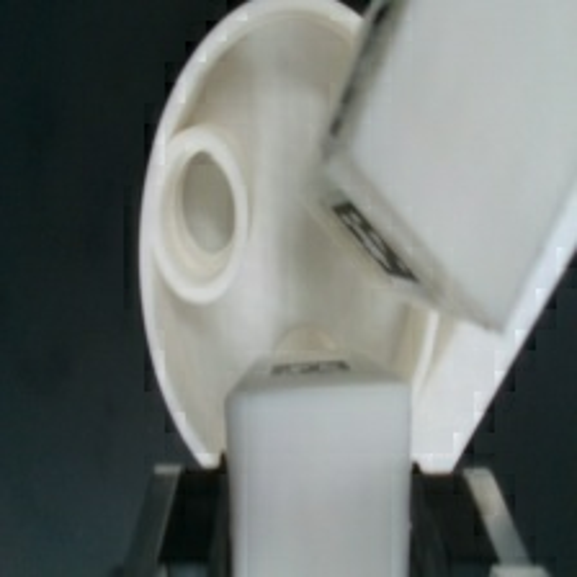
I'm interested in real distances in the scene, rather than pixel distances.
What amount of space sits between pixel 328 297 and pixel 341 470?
0.081 metres

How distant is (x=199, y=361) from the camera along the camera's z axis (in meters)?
0.162

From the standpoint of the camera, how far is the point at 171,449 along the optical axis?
17.6cm

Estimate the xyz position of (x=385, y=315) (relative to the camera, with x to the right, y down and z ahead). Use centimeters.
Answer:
(3.6, 0.7, 16.0)

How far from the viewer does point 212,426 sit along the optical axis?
0.531 feet

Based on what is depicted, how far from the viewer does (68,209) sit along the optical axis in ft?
0.525

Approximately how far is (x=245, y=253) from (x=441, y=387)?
75 millimetres

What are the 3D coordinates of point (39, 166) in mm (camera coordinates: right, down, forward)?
(-97, -26, 157)

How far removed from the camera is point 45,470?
17.7 cm

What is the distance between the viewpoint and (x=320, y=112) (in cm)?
14.7

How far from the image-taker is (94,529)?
18.1 centimetres

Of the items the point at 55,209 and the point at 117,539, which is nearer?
the point at 55,209

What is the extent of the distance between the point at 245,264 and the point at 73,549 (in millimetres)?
111

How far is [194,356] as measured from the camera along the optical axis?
16.1 centimetres

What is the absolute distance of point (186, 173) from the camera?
0.490 ft

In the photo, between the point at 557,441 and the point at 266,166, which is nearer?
the point at 266,166

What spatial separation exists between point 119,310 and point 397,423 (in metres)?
0.126

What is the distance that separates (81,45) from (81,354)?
0.227 feet

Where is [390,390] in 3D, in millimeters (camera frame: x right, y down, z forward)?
(19, 12, 80)

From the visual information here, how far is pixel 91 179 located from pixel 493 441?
0.177 m

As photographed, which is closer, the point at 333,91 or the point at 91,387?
the point at 333,91
